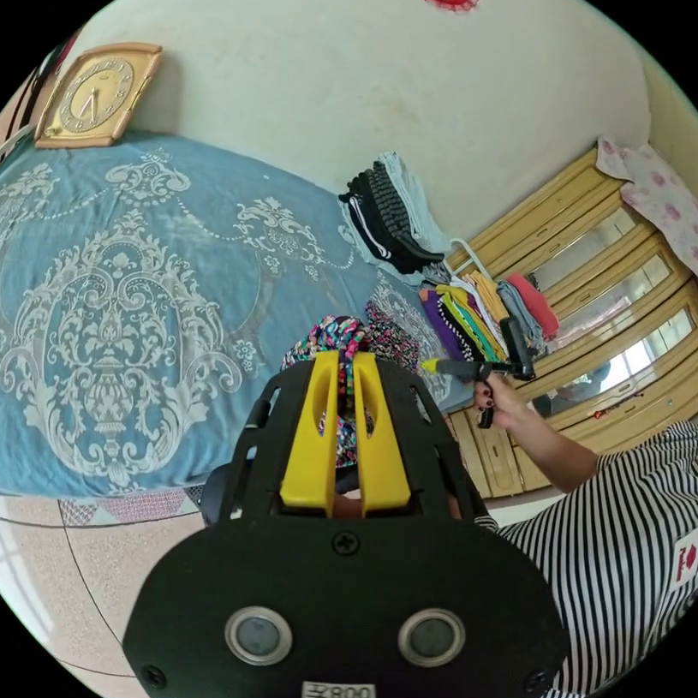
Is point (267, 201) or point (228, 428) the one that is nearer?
point (228, 428)

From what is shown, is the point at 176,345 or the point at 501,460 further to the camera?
the point at 501,460

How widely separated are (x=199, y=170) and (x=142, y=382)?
2.240ft

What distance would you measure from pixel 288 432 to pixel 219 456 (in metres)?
0.298

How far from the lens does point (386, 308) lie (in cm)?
79.4

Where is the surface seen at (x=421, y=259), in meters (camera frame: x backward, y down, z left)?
(-0.960, -0.378, -0.309)

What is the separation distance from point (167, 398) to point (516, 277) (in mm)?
1496

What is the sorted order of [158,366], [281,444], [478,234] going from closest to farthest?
1. [281,444]
2. [158,366]
3. [478,234]

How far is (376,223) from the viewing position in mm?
843

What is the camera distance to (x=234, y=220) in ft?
1.765

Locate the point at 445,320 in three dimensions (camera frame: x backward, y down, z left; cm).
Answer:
(-94.6, -11.8, -39.9)

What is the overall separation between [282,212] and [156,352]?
0.595 metres

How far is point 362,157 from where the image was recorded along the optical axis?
911 millimetres

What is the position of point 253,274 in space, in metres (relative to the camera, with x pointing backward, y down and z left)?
(-0.500, -0.168, 0.211)

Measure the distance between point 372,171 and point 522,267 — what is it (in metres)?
1.259

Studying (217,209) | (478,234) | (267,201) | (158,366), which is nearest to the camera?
(158,366)

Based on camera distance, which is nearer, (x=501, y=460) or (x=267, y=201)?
(x=267, y=201)

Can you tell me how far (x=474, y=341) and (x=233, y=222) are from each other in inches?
35.85

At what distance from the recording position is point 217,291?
419mm

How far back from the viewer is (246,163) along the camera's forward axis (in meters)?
0.699

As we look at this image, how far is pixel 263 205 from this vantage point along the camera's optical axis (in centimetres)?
64.4

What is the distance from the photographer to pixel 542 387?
1.352 m

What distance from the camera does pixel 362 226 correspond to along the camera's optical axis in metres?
0.893
